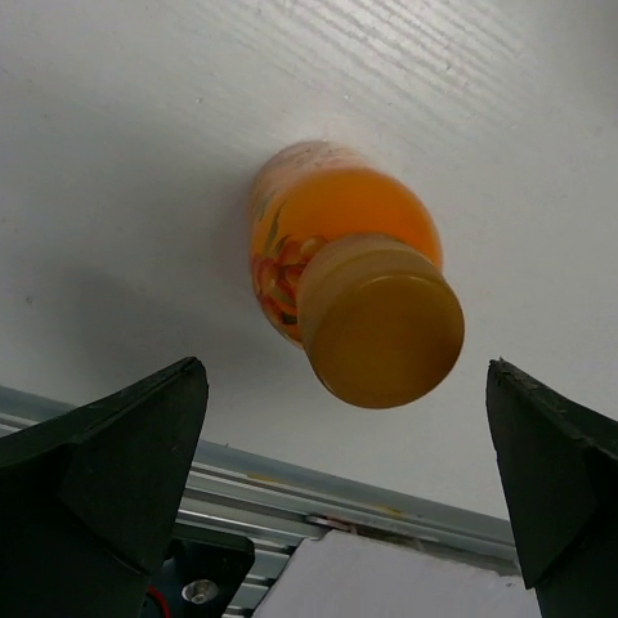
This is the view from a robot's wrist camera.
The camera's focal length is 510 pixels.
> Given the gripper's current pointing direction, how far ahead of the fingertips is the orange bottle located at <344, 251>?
0.009 m
